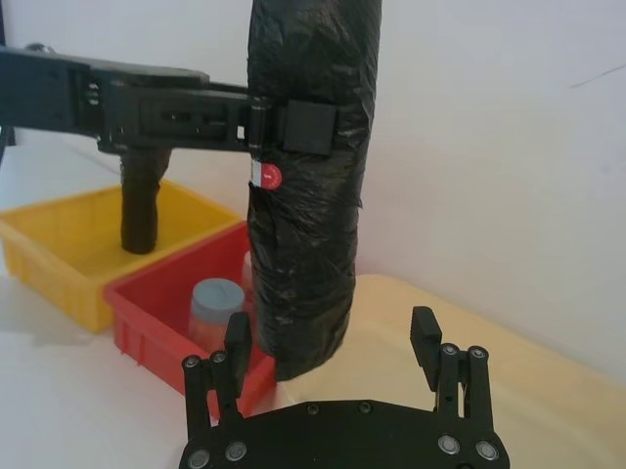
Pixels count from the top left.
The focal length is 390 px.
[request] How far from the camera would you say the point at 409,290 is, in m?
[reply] It's 0.460 m away.
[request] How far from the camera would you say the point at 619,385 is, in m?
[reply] It's 0.372 m away.
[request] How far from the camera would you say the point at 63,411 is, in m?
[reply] It's 0.321 m away.
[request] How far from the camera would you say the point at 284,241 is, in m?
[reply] It's 0.174 m away.
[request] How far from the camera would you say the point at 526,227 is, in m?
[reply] It's 0.393 m away.
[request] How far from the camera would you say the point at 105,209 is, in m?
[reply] It's 0.499 m away.
